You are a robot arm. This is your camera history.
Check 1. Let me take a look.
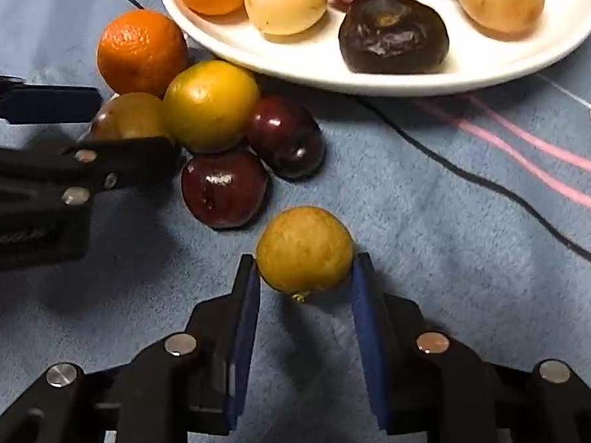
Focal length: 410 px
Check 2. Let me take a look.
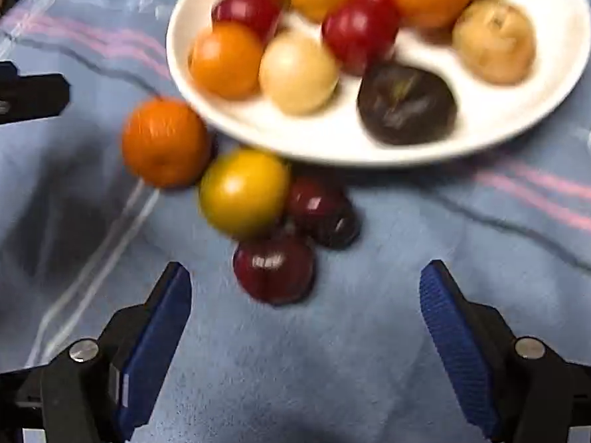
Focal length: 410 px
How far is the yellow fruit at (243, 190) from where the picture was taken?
16.4 centimeters
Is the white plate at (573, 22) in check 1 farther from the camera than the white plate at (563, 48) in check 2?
No
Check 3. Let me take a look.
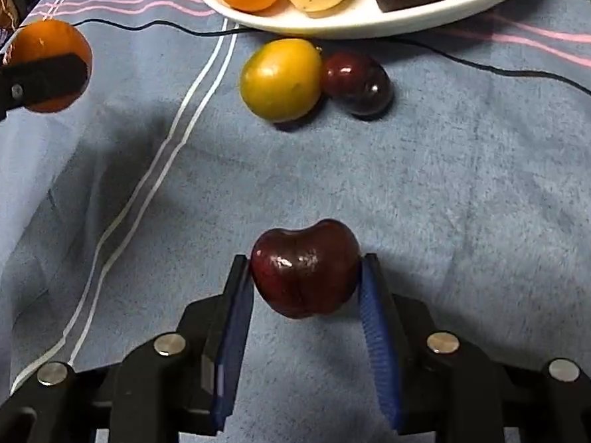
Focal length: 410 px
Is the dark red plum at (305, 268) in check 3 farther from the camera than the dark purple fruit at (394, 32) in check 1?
No
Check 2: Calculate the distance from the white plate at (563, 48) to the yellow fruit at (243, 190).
17.6 centimeters
